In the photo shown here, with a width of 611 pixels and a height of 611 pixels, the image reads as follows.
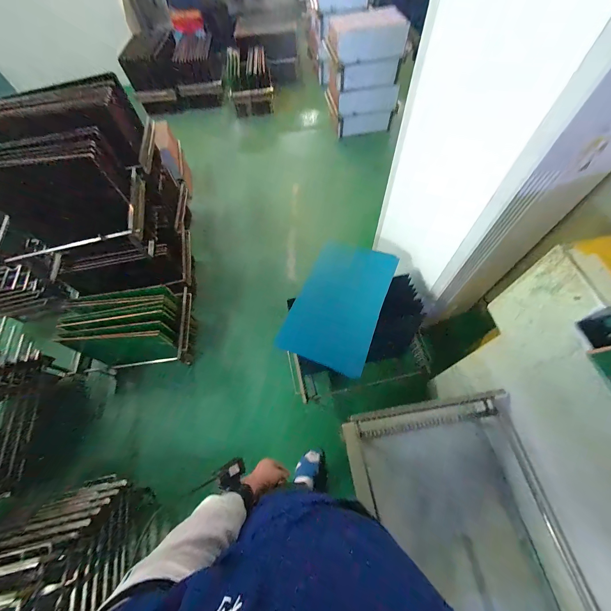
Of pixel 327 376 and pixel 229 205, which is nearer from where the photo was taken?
pixel 327 376

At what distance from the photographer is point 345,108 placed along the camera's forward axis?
2.237 m

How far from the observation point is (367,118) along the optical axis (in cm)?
234.4

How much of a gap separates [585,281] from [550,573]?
747 millimetres

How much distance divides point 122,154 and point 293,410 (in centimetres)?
150.2

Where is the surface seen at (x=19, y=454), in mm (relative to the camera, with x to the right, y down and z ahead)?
(-1241, 647, 1182)

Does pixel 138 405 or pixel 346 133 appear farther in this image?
pixel 346 133

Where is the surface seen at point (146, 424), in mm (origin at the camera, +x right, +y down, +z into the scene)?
(-861, 647, 1481)

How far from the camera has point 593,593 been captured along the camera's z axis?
57.2 cm

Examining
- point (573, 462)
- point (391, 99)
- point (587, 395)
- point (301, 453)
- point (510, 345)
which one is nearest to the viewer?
point (587, 395)

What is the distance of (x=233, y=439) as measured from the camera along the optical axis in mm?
1446

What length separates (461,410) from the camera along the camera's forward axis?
0.910 meters

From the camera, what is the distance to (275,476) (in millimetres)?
651

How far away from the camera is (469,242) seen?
38.27 inches

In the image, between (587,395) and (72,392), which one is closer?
(587,395)

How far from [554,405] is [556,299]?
0.828ft

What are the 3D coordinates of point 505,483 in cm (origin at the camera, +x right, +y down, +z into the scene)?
(60.3, 53.7, 82.2)

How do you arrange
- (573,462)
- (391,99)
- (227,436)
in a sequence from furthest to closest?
(391,99) > (227,436) > (573,462)

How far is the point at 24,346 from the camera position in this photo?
4.243ft

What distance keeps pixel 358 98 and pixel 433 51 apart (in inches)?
64.13

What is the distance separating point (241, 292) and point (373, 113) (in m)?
1.924

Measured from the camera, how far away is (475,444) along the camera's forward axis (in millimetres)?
878

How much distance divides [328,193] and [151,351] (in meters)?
1.906
